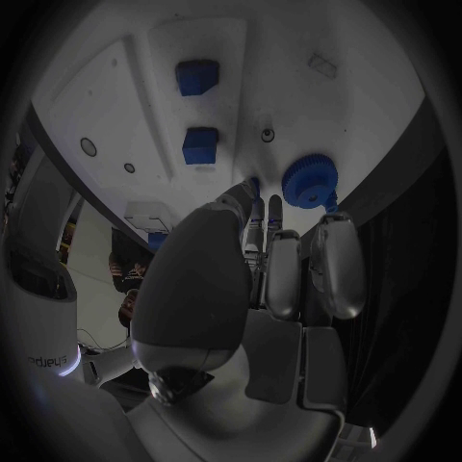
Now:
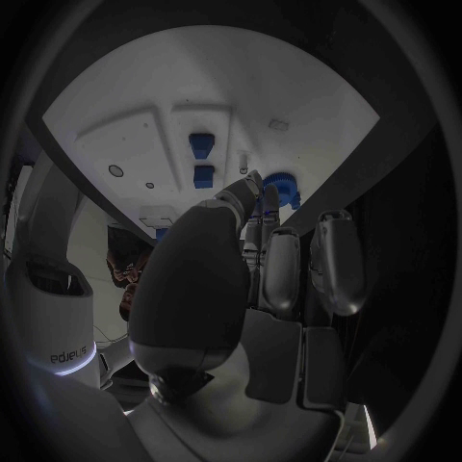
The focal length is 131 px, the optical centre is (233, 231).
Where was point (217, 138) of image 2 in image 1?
[223, 69]
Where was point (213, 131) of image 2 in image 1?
[216, 55]
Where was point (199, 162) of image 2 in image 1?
[194, 120]
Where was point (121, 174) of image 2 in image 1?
[95, 152]
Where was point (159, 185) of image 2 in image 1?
[141, 168]
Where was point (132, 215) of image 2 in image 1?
[121, 213]
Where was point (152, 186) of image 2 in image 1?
[132, 169]
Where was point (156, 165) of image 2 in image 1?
[132, 131]
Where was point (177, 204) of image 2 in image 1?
[170, 200]
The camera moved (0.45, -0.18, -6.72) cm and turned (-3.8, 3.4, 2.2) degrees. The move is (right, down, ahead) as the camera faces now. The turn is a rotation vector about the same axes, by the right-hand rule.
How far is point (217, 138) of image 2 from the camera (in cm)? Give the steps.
In image 1: (223, 69)
Lens distortion: too large to triangulate
Depth ≈ 11.2 cm
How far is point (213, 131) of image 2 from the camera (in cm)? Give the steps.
In image 1: (216, 55)
Lens distortion: too large to triangulate
Depth ≈ 10.6 cm
